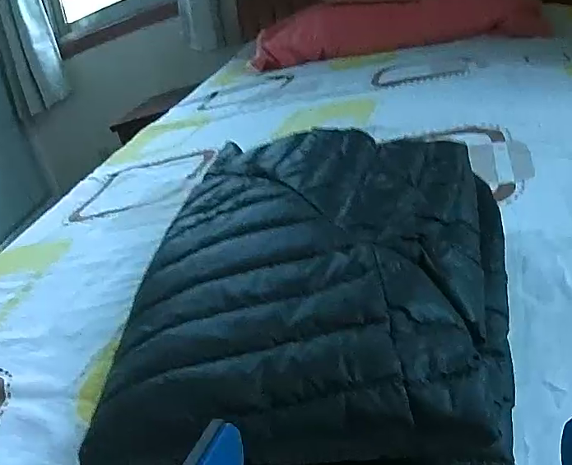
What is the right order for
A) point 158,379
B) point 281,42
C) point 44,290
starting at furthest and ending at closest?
point 281,42
point 44,290
point 158,379

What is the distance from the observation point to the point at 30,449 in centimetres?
32.4

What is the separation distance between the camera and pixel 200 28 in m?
1.964

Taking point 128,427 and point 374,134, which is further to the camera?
point 374,134

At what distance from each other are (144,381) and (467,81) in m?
0.840

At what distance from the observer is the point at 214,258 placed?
35.2cm

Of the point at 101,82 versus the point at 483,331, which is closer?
the point at 483,331

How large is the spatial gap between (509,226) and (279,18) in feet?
5.616

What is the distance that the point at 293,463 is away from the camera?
9.59 inches

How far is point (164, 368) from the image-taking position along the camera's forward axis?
0.280 metres

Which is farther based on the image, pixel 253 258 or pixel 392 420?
pixel 253 258

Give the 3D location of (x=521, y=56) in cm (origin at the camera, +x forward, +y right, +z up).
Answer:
(104.5, 52.1, 42.5)

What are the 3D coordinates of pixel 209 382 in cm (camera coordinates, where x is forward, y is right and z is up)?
(25.8, -4.2, -7.6)

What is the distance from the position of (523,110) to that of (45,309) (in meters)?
0.702

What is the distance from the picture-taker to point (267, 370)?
250mm

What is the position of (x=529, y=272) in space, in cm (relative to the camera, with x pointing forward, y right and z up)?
(38.1, 19.7, -3.1)

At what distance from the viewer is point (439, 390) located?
21.6cm

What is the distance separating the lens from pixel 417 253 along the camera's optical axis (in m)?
0.295

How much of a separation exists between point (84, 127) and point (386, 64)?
72.28 inches

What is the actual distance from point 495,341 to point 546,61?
946 mm

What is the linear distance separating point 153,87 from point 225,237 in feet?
6.879

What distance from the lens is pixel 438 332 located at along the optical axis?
0.788ft

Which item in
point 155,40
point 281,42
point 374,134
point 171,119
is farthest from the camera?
point 155,40
